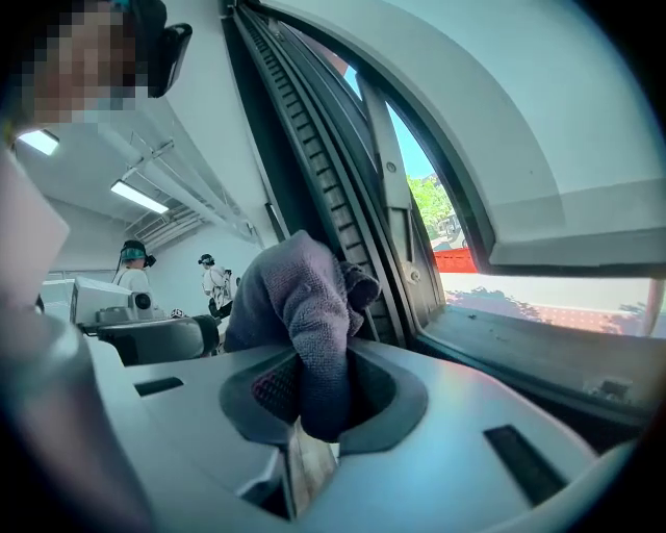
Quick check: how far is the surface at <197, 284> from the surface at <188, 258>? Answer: 0.66m
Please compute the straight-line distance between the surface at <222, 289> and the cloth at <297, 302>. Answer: 3.88m
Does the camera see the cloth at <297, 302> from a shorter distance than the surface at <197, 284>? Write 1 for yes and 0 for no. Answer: 1
